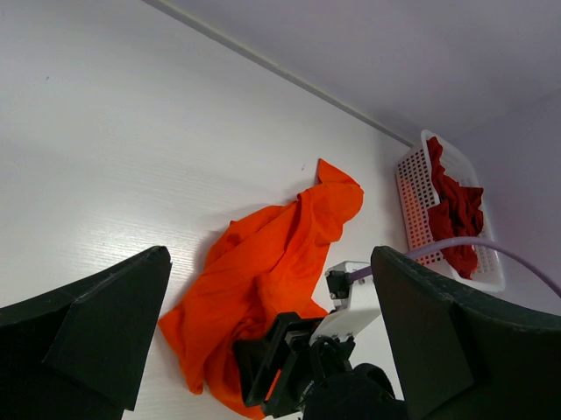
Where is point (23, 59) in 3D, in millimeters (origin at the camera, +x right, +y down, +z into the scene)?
(-291, -174, 380)

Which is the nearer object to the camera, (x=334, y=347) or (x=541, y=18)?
(x=334, y=347)

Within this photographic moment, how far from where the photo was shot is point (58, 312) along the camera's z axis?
0.078 metres

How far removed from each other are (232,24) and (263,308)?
49.9cm

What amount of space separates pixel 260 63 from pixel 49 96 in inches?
15.11

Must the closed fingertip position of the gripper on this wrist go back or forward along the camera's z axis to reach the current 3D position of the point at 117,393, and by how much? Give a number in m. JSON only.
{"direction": "back", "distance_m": 0.046}

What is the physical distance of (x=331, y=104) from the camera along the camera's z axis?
0.750m

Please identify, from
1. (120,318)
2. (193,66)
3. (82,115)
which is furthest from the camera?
(193,66)

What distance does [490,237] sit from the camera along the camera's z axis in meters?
0.826

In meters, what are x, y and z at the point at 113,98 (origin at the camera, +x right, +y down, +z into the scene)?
(-0.216, -0.149, 0.433)

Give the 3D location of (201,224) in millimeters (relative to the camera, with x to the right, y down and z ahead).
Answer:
(-109, 13, 455)

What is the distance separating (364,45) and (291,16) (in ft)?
0.514

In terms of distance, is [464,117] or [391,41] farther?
[464,117]

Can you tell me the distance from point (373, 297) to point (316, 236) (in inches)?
9.69

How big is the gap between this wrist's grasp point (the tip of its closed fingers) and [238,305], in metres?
0.273

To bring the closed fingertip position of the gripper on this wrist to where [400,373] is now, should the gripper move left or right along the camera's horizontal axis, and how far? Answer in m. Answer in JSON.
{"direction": "right", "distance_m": 0.046}

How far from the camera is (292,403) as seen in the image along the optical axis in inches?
11.85

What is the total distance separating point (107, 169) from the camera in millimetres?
400

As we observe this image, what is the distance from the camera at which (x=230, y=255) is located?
1.390 feet

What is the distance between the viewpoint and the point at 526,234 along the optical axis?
0.778m

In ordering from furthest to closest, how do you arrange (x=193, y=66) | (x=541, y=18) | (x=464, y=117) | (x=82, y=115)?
(x=464, y=117) > (x=541, y=18) > (x=193, y=66) > (x=82, y=115)

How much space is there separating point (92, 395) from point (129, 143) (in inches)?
15.38

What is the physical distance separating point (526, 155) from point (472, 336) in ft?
3.046

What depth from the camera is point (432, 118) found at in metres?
0.876

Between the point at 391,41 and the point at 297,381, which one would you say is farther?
the point at 391,41

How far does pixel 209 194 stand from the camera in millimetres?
479

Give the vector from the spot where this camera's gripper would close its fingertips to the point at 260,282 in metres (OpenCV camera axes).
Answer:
(-0.021, 0.066, 0.271)
